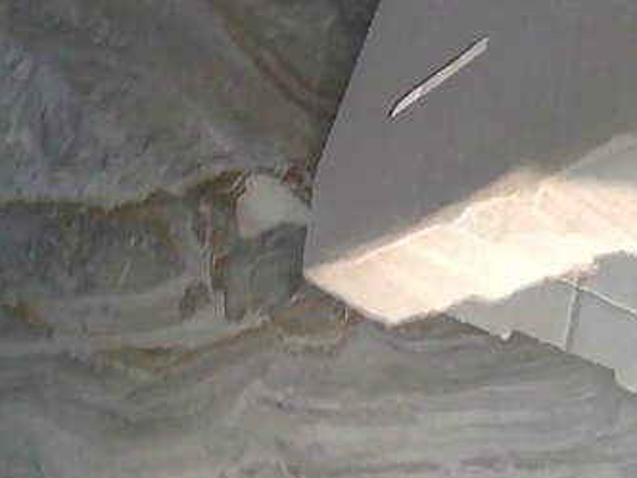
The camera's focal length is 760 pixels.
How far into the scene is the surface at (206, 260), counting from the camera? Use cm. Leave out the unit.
20.8
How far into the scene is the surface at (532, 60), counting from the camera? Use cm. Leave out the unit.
13.2
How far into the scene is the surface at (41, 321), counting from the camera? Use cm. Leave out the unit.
19.2
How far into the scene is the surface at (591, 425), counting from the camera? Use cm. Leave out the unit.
22.7
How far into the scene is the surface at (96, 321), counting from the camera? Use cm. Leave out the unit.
19.6
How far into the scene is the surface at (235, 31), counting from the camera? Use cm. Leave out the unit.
22.8
